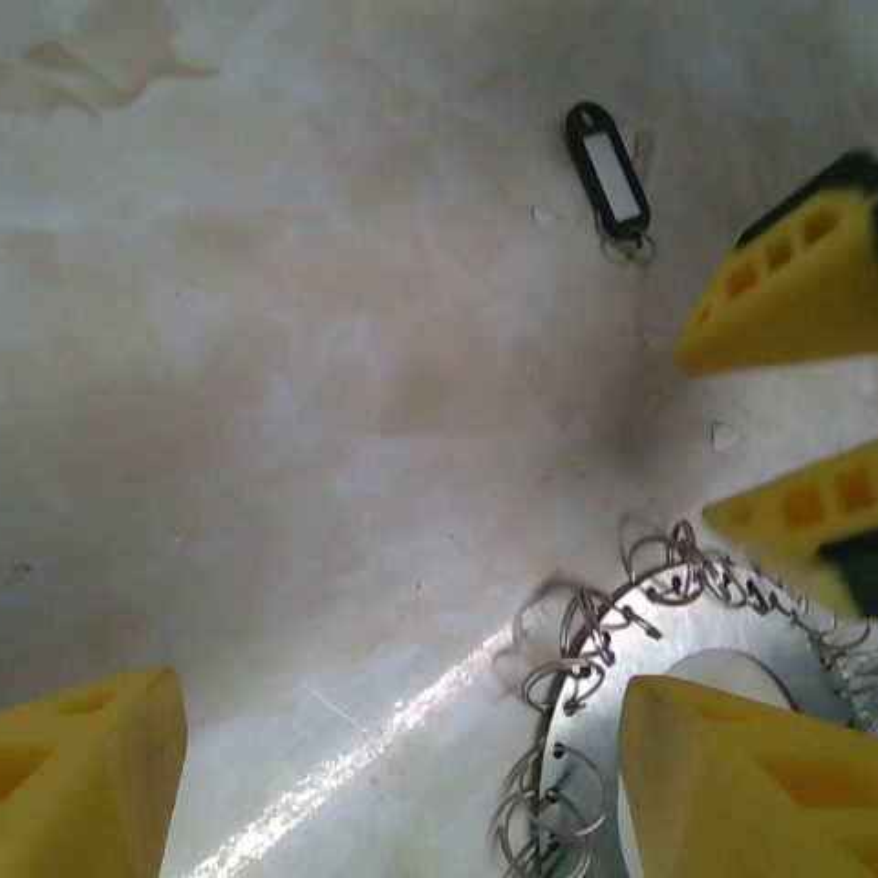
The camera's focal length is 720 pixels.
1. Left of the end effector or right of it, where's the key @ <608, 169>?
right
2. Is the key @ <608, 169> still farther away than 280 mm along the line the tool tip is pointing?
no
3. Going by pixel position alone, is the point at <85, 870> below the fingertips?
yes
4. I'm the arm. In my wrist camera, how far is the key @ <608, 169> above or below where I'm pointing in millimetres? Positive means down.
-50
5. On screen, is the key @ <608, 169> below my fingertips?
no
